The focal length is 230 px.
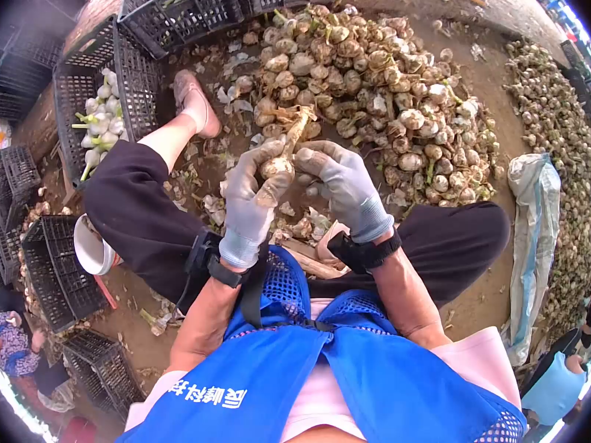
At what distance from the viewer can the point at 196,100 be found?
514mm

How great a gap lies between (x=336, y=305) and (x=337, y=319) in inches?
0.84

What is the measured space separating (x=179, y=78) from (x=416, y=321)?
793 mm

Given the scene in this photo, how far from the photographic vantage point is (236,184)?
25.9 centimetres

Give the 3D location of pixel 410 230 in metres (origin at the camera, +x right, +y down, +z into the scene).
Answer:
(0.224, 0.018, 0.406)

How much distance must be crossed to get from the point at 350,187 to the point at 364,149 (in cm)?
44.9

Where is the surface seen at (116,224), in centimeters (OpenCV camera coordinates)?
(-26.1, 0.5, 25.9)

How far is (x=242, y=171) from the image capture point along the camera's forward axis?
26.0cm

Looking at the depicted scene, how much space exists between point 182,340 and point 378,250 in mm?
302

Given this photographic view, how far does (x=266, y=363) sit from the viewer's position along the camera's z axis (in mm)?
170

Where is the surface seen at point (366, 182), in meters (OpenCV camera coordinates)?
(0.084, -0.046, 0.259)

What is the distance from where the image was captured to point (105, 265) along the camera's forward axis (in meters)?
0.507

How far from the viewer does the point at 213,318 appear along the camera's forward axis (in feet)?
0.923

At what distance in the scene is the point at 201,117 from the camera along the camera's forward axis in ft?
1.727

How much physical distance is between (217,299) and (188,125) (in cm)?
41.6

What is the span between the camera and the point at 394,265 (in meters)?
0.276

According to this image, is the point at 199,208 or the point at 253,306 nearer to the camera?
the point at 253,306

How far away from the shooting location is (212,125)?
1.832 ft

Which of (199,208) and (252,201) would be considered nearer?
(252,201)

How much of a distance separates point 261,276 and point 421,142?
0.550 metres
